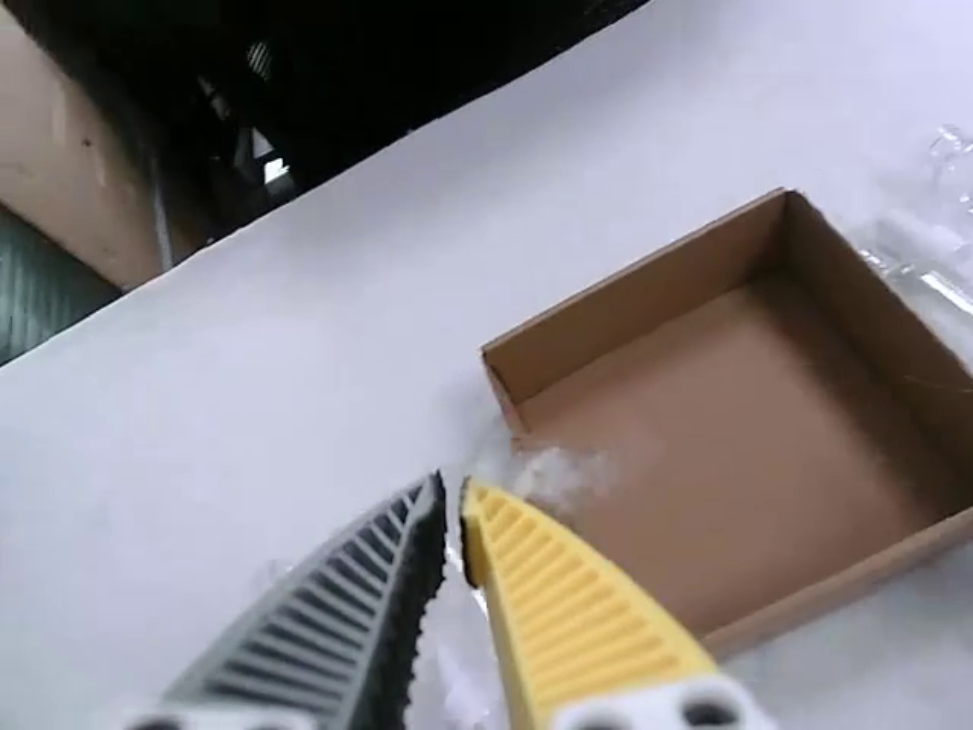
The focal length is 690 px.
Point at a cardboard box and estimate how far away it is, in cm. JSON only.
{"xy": [645, 311], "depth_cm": 32.4}
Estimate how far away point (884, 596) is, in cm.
25.5
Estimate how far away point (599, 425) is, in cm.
33.1
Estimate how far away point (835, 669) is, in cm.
25.1
